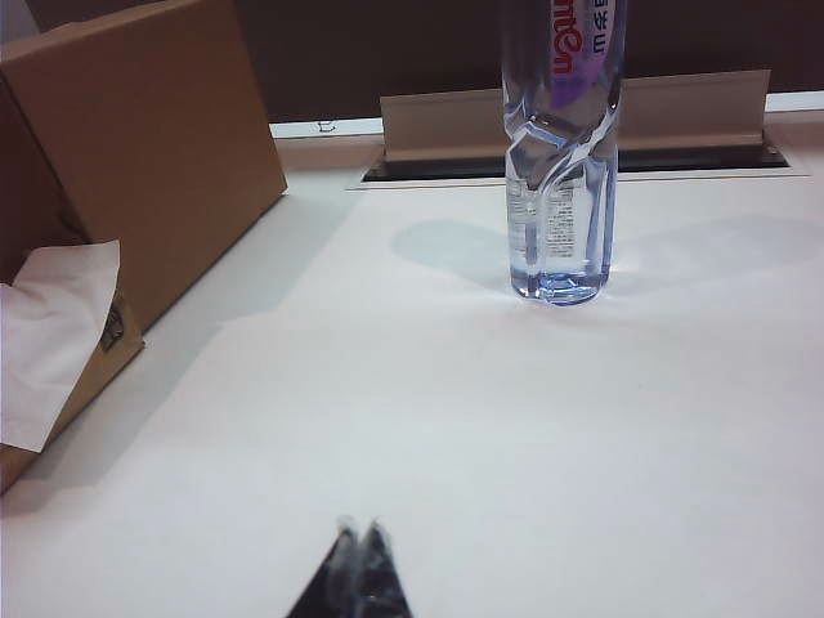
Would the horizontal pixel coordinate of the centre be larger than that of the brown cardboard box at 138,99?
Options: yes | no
yes
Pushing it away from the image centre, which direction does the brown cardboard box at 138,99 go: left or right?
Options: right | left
left
